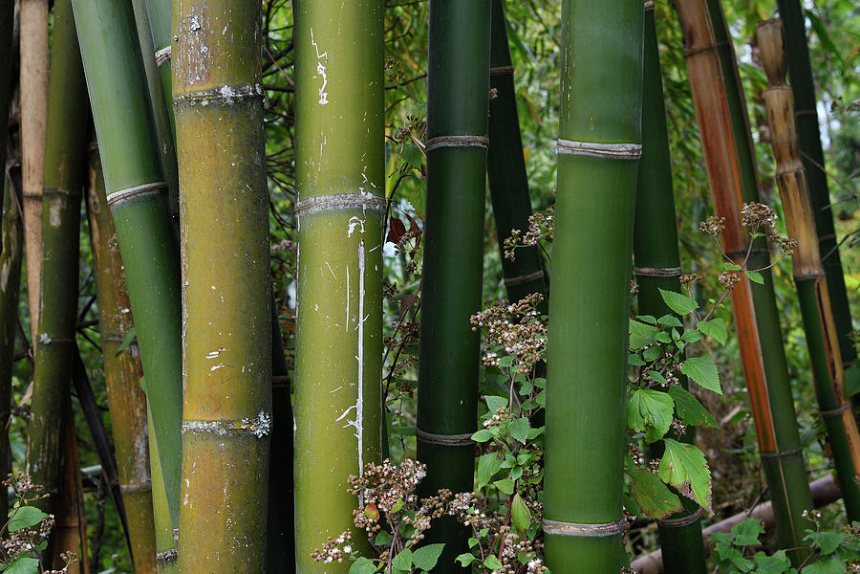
what depth is the dried flower cluster at (513, 332) at
Answer in a sentence.
Answer:
Its depth is about 4.2 ft.
At what distance from the camera does the green leaf at (686, 472) appear? Answer in a sentence.
Answer:
It's 4.2 ft away.
Quick one: depth of the bamboo node at (219, 95)? Tell me briefly.
Answer:
Depth: 3.9 ft.
The dried flower cluster at (513, 332) is how far from the bamboo node ring at (339, 203)? Tell me briefly.
Answer:
Approximately 0.7 ft.
